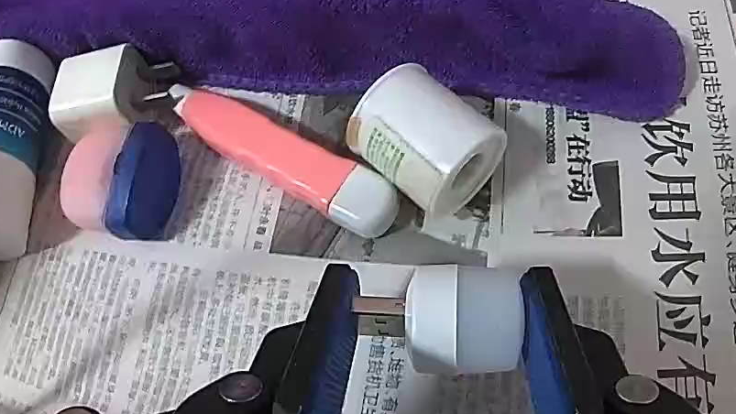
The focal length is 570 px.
To slide the white charger away from the centre of the photo, which side of it should I push, right or left?
Right.

If the arm is centered on the pink tube and needs to be centered on the white charger, does it move right or left in the camera view?
Left.

Should I tell a person facing the camera to turn to their right from the white jar to find the pink tube?
Yes.

With image rows numbered from the top starting at zero, is the row number of the white charger larger than that of the pink tube?
No.

